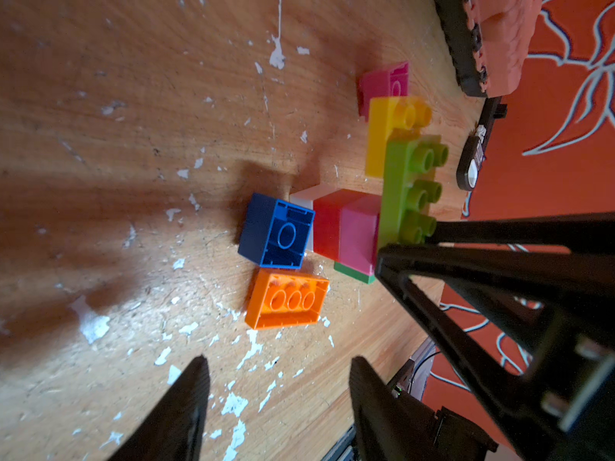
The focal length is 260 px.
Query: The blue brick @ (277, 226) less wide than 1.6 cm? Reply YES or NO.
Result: NO
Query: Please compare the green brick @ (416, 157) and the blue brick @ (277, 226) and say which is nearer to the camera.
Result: The green brick
